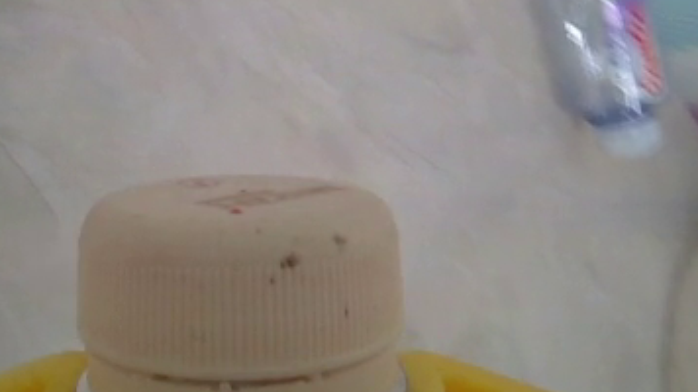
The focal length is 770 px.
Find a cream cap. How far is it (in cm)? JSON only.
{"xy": [242, 294], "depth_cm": 6.6}
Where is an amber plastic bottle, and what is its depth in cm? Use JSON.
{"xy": [242, 389], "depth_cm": 6.6}
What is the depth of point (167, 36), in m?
0.234
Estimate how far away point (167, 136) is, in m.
0.230
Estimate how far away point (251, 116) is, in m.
0.256
